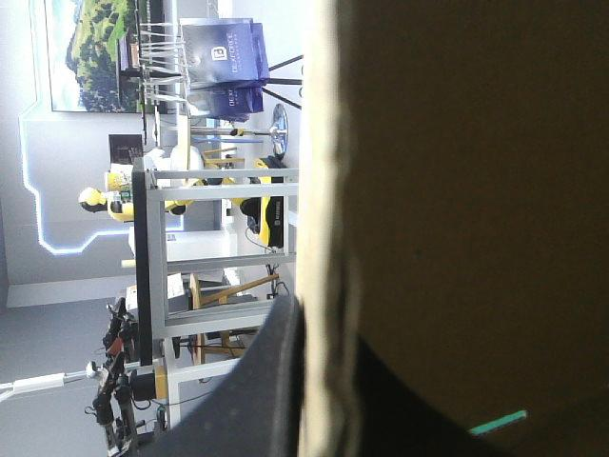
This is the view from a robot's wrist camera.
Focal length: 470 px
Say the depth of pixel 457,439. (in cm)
around 6 centimeters
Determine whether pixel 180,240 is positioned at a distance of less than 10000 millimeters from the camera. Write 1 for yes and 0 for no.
1
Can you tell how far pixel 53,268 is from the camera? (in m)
around 5.35 meters
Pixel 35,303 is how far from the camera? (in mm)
around 5083 millimeters
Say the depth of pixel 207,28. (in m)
around 2.43 meters
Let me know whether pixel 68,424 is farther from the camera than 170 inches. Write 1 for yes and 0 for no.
0
